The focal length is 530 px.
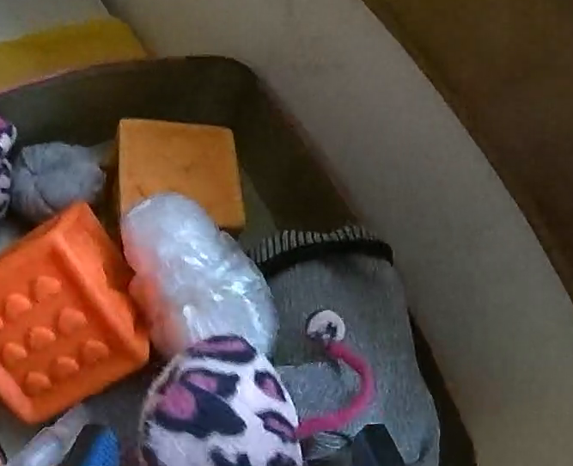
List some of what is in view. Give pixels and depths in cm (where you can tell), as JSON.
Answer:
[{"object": "orange block", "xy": [180, 171], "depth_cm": 22.1}, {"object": "orange studded cube", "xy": [47, 330], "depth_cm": 15.2}, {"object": "clear plastic bag", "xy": [198, 270]}, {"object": "grey cloth", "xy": [356, 330], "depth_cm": 17.5}, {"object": "brown container", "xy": [193, 72], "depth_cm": 25.6}]

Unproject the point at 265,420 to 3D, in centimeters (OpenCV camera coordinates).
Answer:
(-0.4, 4.4, 12.0)

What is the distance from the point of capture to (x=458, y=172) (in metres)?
0.202

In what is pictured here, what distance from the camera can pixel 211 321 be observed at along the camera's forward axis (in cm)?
15.9

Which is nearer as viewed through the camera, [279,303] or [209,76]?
[279,303]

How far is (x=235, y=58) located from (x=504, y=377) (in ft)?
0.680

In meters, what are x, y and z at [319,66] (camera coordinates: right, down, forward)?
(0.016, -0.077, 0.236)

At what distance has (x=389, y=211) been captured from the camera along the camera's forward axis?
0.237m

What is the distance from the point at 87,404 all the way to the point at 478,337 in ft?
0.535

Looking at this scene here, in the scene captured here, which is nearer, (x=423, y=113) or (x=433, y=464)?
(x=433, y=464)

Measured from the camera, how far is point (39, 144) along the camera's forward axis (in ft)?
0.775

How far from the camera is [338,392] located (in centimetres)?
15.2

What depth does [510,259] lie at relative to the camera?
0.638 ft

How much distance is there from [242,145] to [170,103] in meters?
0.048

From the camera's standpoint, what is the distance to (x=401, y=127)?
0.215m

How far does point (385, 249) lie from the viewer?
0.199m

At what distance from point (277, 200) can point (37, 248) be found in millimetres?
156
